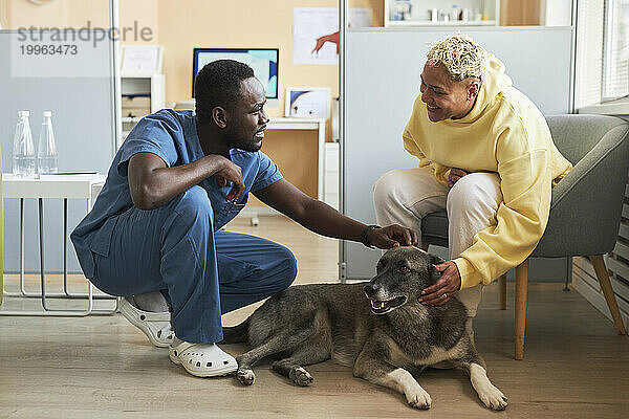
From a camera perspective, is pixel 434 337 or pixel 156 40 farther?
pixel 156 40

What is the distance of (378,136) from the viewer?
328cm

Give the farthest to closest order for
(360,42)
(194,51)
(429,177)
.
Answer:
(194,51)
(360,42)
(429,177)

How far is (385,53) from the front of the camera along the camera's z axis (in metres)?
3.25

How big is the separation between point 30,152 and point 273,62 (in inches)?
158

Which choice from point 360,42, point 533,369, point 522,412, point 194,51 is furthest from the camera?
point 194,51

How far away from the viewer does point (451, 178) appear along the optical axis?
251 centimetres

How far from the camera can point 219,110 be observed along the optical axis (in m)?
2.18

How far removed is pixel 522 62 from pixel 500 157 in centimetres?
110

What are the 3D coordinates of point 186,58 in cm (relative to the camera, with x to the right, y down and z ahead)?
(-116, -137, 678)

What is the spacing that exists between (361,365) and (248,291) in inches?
20.7

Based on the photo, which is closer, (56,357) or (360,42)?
(56,357)

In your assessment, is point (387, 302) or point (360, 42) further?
point (360, 42)

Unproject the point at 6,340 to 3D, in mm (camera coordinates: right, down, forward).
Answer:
(-1037, 443, 2520)

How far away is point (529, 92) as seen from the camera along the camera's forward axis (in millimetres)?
3236

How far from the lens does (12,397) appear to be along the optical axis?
1959 mm

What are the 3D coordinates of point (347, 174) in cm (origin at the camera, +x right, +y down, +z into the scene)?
(15, -15, 330)

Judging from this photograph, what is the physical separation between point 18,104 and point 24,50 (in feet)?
0.79

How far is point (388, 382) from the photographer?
2.02 meters

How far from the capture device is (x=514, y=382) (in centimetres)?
212

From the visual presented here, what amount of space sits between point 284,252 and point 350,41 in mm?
1185

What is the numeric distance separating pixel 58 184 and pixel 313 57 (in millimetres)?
4435

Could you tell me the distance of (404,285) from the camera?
80.4 inches
